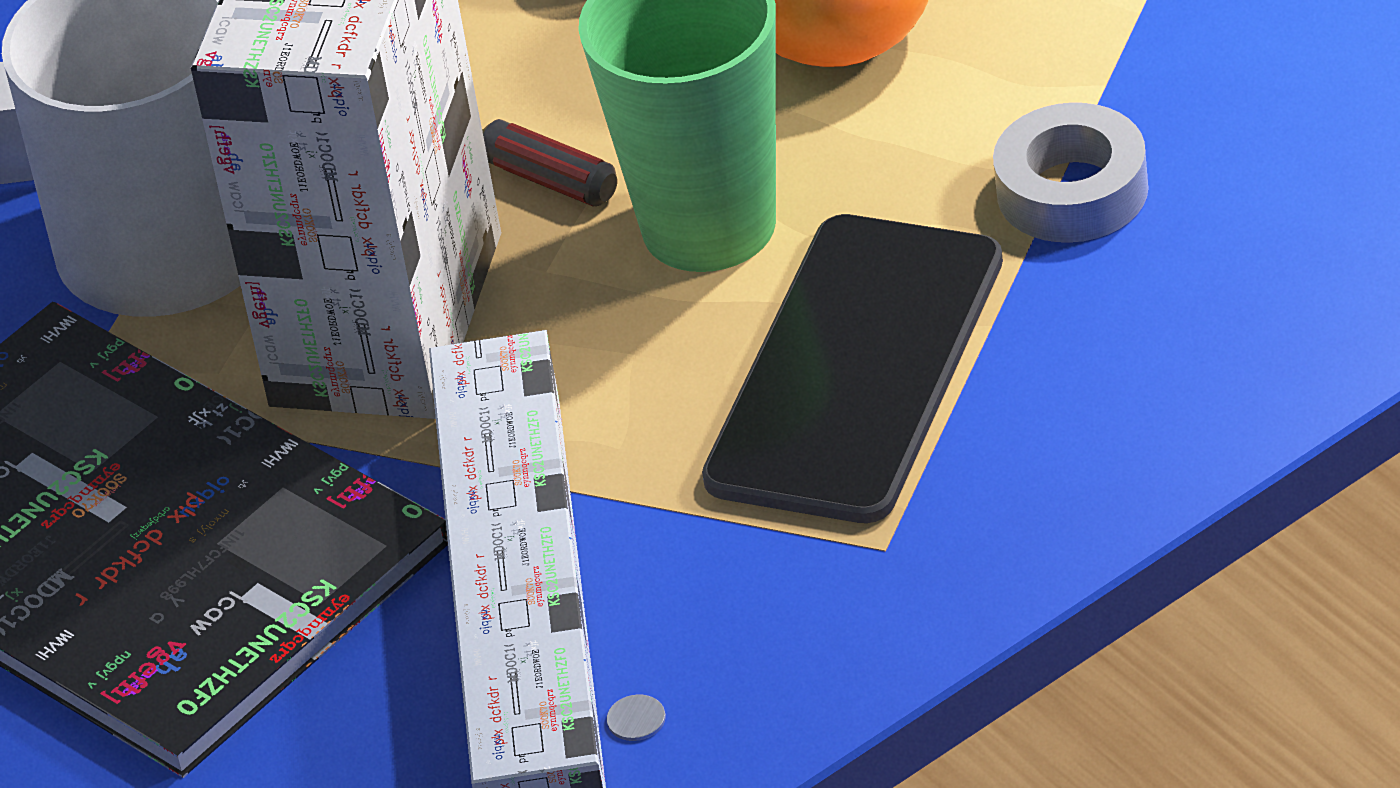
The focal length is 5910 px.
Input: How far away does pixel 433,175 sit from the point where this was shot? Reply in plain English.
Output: About 7.0 ft.
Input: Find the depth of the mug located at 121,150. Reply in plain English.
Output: Roughly 7.1 ft from the viewpoint.
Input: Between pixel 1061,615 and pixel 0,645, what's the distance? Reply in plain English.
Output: They're about 1.2 ft apart.
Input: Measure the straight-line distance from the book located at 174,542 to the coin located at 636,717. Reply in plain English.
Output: 0.6 ft
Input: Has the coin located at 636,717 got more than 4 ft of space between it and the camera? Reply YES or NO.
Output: YES.
